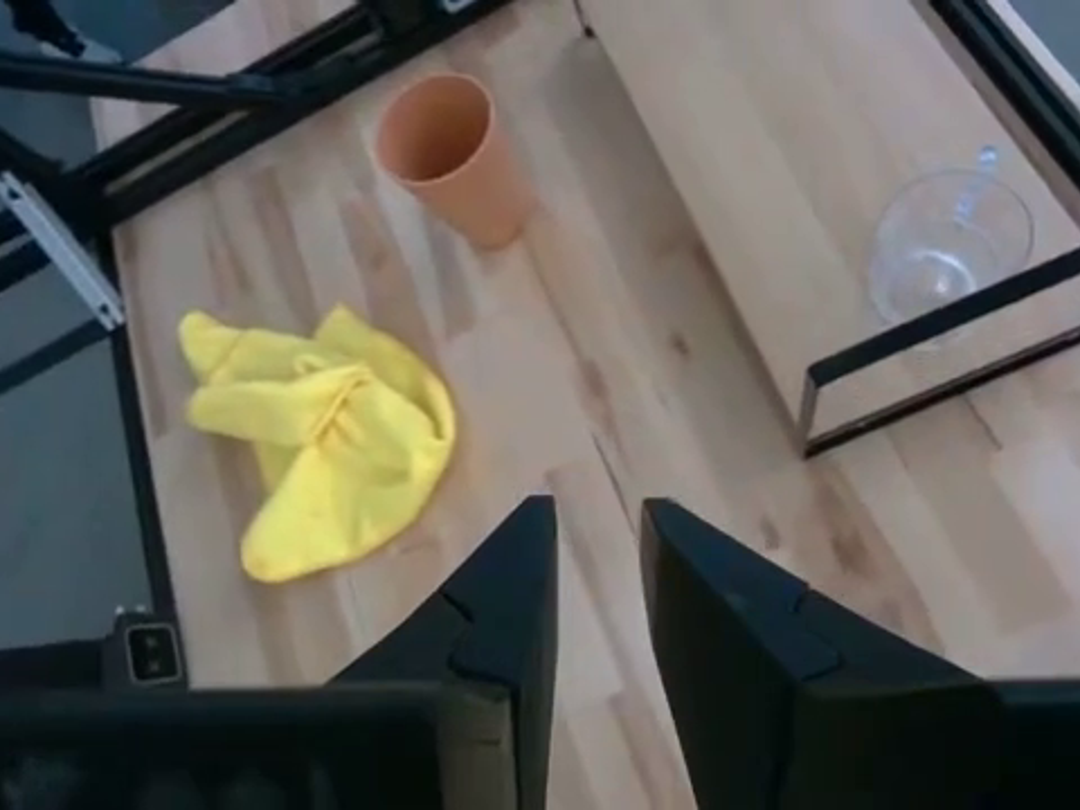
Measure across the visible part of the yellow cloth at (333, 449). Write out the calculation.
True size: about 18.7 cm
Endpoints: (291, 335), (372, 551)
Size in pixels = sqrt((372 - 291)^2 + (551 - 335)^2) = 231 px
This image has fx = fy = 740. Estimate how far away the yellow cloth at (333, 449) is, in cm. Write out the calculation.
Distance from the camera = focal length * true size / size in pixels = 740 * 18.7 / 231 = 59.9 cm
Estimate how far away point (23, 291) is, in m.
0.78
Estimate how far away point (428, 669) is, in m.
0.06
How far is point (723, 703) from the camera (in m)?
0.08
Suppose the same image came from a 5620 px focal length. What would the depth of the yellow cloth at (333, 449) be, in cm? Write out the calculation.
Distance from the camera = focal length * true size / size in pixels = 5620 * 18.7 / 231 = 455.0 cm
